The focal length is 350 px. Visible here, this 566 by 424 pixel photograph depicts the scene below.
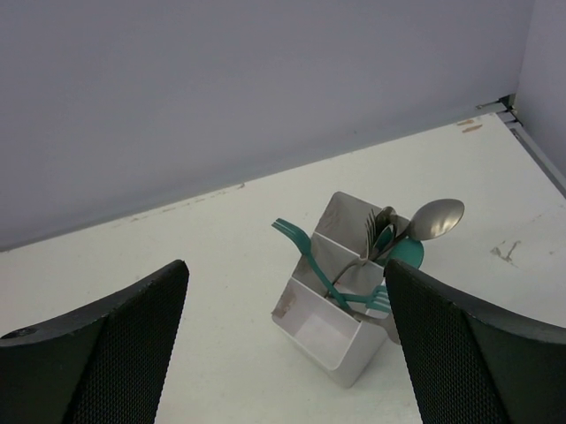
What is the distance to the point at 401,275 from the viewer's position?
0.424 feet

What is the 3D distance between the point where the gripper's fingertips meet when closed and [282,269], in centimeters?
35.5

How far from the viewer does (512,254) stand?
406 millimetres

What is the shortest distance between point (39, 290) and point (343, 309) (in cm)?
60.2

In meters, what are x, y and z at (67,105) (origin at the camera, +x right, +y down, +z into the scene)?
(-0.358, -0.180, 0.554)

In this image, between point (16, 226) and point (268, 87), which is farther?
point (16, 226)

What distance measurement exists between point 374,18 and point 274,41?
14.4cm

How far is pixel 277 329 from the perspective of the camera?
443 mm

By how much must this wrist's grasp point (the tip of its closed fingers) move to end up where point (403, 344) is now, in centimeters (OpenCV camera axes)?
(4.3, 2.8, -2.3)

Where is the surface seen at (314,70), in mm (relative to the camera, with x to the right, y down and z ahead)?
(38, -228, 535)

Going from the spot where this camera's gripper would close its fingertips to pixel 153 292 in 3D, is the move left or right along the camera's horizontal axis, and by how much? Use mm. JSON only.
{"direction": "left", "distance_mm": 42}

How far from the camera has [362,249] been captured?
1.284 ft

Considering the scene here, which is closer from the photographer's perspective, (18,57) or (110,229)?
(18,57)

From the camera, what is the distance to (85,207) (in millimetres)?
730

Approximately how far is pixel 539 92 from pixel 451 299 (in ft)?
1.893

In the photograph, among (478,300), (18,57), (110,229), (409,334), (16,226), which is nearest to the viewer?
(478,300)

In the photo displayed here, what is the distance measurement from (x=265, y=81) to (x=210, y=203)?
0.785ft

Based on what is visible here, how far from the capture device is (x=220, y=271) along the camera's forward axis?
20.99 inches

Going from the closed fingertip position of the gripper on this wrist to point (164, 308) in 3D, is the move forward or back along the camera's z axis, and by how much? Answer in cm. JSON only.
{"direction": "back", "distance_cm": 2.9}

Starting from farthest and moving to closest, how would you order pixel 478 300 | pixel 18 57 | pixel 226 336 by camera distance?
1. pixel 18 57
2. pixel 226 336
3. pixel 478 300

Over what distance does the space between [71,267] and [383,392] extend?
600 millimetres

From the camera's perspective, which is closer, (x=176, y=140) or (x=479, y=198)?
(x=479, y=198)

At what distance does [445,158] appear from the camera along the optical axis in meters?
0.532

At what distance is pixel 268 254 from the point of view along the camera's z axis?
1.719 feet

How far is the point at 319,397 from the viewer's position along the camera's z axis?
1.231 ft

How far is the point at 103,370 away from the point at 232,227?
20.02 inches

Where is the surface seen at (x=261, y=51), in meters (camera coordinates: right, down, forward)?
(-0.042, -0.244, 0.509)
